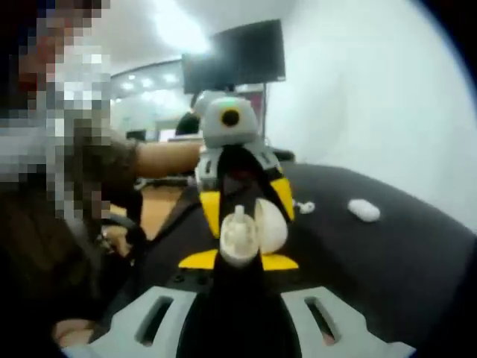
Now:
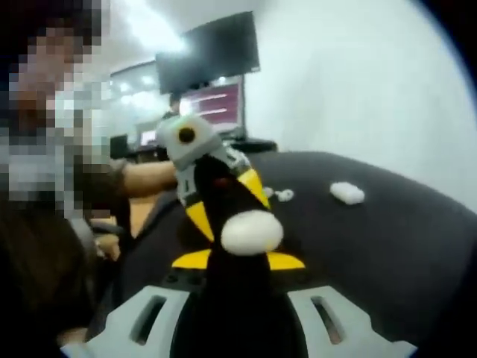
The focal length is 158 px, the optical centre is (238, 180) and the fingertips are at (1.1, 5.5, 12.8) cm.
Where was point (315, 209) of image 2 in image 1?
[334, 224]
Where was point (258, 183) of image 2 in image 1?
[287, 188]
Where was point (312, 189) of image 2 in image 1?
[331, 204]
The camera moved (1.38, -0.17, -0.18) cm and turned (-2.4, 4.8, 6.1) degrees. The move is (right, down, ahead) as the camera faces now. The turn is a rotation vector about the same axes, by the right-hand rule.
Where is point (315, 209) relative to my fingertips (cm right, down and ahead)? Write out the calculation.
In image 1: (334, 224)
Lens distortion: too large to triangulate
Depth ≈ 19.2 cm
Right of the camera ≈ 10.4 cm
Down from the camera ≈ 4.0 cm
From the fingertips = (right, down, depth) − fingertips = (10.4, 4.0, 19.2) − (1.1, 5.5, 12.8) = (9.3, -1.5, 6.4) cm
Would closing now pinch that exact spot? no
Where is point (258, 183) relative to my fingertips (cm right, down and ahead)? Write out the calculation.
In image 1: (287, 188)
Lens distortion: too large to triangulate
Depth ≈ 15.3 cm
Right of the camera = (x − centre x) × depth / focal length = (258 − 238) × 15.3 / 158 = 1.9 cm
Down from the camera = (y − centre y) × depth / focal length = (183 − 180) × 15.3 / 158 = 0.3 cm
From the fingertips = (right, down, depth) − fingertips = (1.9, 0.3, 15.3) − (1.1, 5.5, 12.8) = (0.8, -5.2, 2.5) cm
Would closing now pinch that exact spot? no
